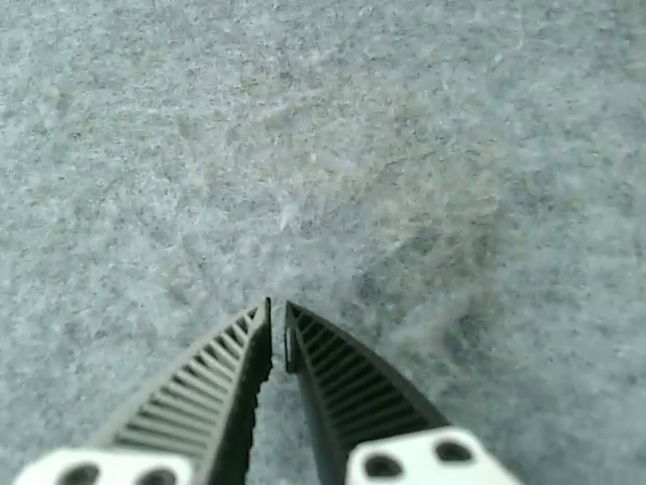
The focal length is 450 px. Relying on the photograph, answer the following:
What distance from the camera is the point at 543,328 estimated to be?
0.472ft

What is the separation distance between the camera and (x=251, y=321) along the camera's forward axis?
0.395ft

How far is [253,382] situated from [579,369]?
0.100 m

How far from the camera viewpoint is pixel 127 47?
7.37 inches

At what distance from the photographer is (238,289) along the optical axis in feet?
0.501

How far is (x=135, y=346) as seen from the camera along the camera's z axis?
14.9 cm

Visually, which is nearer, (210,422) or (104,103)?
(210,422)

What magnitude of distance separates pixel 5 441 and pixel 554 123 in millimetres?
213

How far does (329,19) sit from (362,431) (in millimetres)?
162

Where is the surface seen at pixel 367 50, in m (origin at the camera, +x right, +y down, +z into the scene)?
(0.018, -0.077, 0.181)

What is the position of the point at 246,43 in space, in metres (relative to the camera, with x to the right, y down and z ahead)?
(-0.030, -0.081, 0.184)

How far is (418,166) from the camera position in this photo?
0.164 meters

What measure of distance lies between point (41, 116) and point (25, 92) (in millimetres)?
15

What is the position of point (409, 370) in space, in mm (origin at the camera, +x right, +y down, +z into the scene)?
(27, 39, 142)

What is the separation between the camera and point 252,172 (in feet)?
0.544

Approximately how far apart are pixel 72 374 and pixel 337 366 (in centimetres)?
9.5

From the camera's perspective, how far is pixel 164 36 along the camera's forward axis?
188mm

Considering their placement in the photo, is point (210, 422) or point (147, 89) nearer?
point (210, 422)

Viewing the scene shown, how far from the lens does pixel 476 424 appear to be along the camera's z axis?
0.447 feet
